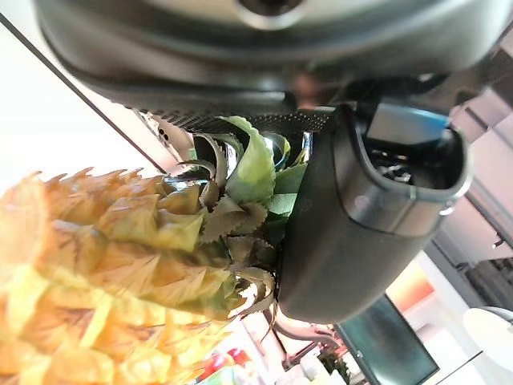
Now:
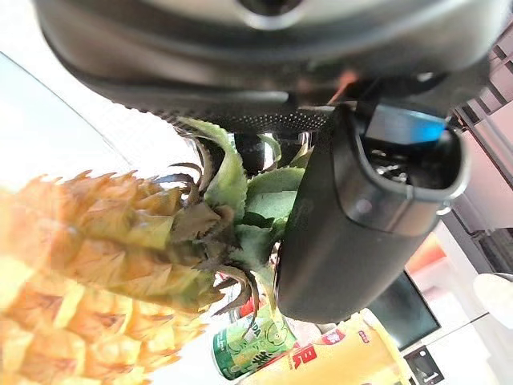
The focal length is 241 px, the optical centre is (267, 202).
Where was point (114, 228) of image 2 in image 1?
moved
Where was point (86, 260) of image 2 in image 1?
moved
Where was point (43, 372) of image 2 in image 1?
out of view
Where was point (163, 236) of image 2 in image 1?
moved
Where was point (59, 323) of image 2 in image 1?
moved
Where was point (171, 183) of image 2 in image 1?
moved
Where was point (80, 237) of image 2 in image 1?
moved
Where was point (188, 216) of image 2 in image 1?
moved
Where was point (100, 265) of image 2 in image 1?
moved
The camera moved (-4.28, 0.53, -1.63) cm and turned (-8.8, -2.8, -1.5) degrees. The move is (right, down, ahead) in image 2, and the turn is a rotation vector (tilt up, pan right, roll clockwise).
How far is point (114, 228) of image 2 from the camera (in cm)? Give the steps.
In image 1: it moved, so can't triangulate
Depth ≈ 8.5 cm
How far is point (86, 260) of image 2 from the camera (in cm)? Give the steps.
In image 1: it moved, so can't triangulate
Depth ≈ 8.1 cm
